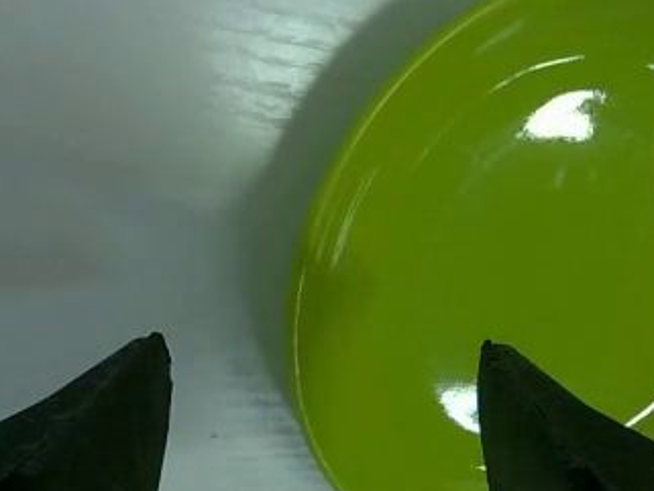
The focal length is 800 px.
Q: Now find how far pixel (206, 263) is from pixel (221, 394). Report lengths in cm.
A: 3.1 cm
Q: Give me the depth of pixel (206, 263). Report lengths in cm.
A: 17.0 cm
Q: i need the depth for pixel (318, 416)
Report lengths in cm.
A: 18.3 cm
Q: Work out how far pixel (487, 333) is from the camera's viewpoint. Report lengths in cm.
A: 19.5 cm
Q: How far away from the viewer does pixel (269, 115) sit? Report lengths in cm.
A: 16.5 cm
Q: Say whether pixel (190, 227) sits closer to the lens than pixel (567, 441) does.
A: no
